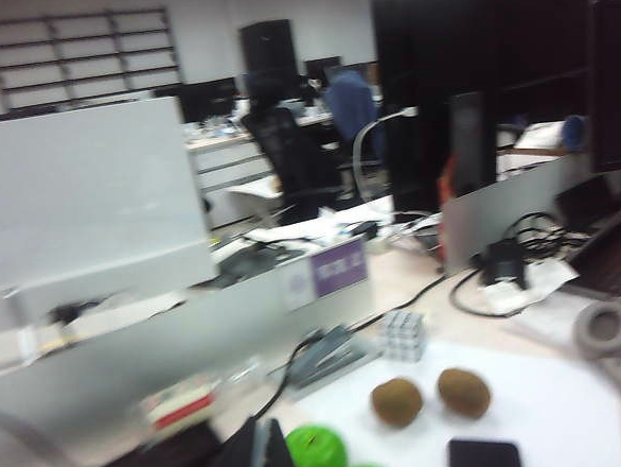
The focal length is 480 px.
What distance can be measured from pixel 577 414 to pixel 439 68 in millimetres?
721

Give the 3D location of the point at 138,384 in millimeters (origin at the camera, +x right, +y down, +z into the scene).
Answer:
(-245, 215, 687)

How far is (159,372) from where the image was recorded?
70.1 centimetres

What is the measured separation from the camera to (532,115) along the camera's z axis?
1.25 m

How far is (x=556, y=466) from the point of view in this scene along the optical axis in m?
0.54

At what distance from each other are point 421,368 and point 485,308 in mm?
210

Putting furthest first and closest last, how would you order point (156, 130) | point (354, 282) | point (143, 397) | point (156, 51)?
point (156, 51) > point (354, 282) > point (156, 130) > point (143, 397)

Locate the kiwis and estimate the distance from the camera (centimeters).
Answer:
[396,400], 61.0 centimeters

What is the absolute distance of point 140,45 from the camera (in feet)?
17.33

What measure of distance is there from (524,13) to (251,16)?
5.11m

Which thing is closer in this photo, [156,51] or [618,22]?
[618,22]

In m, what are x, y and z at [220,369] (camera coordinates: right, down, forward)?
(-0.135, 0.205, 0.725)

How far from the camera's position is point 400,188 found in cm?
114.2

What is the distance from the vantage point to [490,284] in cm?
92.1

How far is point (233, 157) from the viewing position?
3949mm

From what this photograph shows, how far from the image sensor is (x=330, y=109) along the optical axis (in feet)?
11.30

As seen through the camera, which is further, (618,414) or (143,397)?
(143,397)

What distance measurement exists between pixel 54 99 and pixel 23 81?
319 mm
